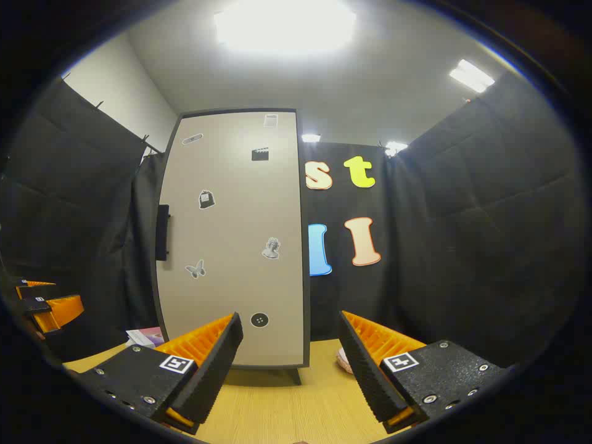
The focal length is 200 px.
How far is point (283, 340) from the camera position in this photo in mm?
400

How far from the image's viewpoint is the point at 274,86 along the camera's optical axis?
71.73 inches

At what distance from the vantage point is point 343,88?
1793 millimetres

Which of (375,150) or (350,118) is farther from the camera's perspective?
(350,118)

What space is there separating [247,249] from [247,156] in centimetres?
26.7

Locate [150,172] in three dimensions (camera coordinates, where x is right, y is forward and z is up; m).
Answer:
(-1.004, 1.059, 0.395)

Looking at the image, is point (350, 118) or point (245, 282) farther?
point (350, 118)

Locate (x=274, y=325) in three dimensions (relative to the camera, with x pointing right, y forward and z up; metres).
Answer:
(-0.050, 0.407, -0.279)

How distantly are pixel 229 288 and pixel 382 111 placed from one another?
2.841 meters

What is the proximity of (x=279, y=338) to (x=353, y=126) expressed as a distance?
9.645ft

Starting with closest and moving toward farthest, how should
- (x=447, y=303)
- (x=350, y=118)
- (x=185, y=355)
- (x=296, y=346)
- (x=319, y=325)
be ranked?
(x=185, y=355) < (x=296, y=346) < (x=447, y=303) < (x=319, y=325) < (x=350, y=118)

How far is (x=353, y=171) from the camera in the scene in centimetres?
125.7

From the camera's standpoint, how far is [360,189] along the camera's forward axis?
121.3 cm

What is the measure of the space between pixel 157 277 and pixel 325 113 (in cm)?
269.9

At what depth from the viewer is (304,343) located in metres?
0.404

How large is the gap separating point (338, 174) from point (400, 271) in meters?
0.842

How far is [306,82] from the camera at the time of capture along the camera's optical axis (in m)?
1.749

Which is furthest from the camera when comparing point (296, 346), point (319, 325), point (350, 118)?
point (350, 118)

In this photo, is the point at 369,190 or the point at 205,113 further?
the point at 369,190

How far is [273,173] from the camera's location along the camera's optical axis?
1.561 feet

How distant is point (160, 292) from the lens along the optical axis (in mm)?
387

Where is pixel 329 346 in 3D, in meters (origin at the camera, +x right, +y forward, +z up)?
(0.144, 0.655, -0.580)

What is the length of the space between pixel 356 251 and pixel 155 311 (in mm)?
1236
